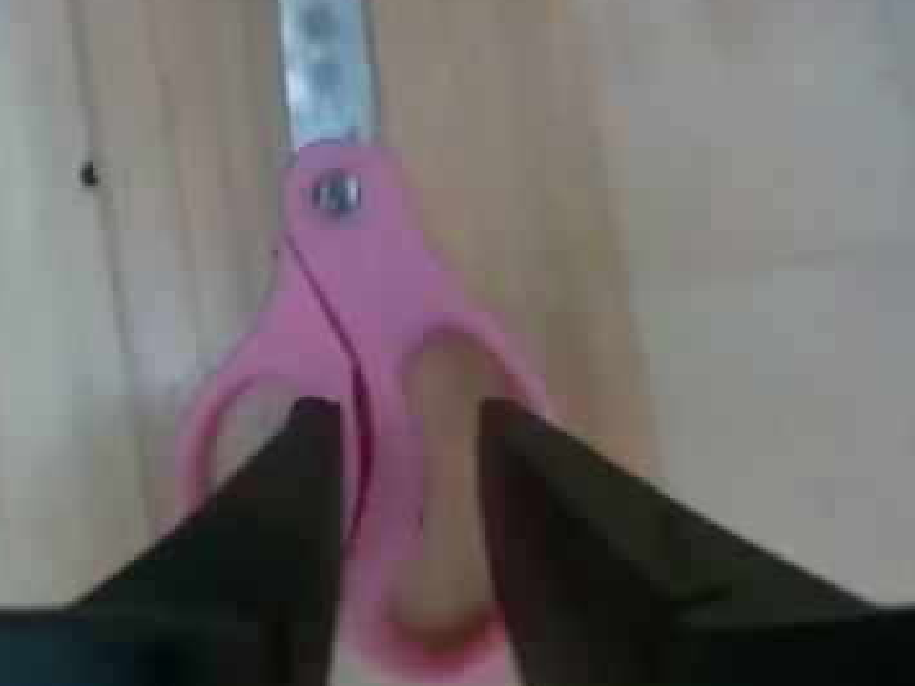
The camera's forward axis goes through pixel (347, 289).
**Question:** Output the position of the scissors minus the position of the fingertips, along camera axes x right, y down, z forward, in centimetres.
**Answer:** -0.7, -1.8, 0.9

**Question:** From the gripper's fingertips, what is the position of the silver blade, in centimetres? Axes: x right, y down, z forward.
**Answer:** -1.3, -5.1, 1.8

